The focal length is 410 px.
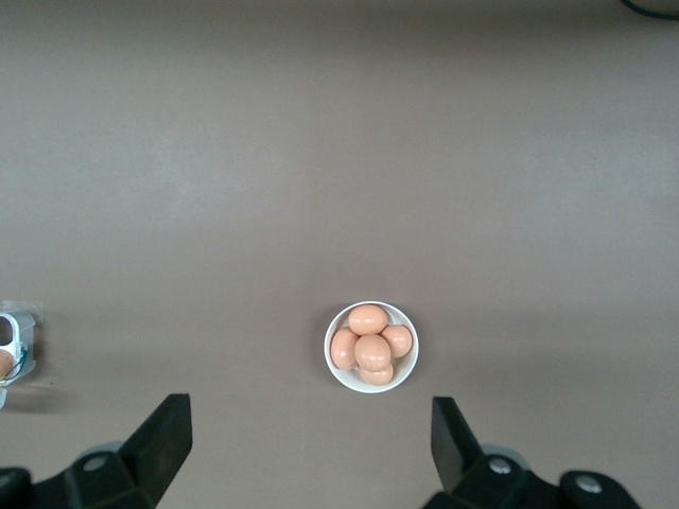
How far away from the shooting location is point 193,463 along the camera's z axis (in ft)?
1.908

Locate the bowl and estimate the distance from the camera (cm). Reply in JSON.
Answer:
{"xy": [343, 378], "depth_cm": 52.6}

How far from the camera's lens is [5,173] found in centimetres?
55.9

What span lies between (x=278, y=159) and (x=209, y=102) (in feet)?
0.392

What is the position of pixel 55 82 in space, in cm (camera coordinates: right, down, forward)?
(-38.6, -23.5, 54.8)

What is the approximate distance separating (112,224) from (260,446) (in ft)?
1.220

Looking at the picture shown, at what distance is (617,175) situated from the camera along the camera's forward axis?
53.6 centimetres

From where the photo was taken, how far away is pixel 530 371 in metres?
0.558

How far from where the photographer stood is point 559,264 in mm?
547

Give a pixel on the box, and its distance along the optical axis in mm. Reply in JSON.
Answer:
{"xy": [14, 345], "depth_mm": 540}

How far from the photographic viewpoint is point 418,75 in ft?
1.752

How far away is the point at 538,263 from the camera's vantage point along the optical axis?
0.548 metres

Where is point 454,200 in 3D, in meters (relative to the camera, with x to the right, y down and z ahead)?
(0.149, -0.073, 0.545)

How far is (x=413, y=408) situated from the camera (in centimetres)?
56.7

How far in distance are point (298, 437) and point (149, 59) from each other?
55.4cm

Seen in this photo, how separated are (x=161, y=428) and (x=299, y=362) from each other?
45.2cm

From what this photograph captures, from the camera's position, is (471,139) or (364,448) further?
(364,448)
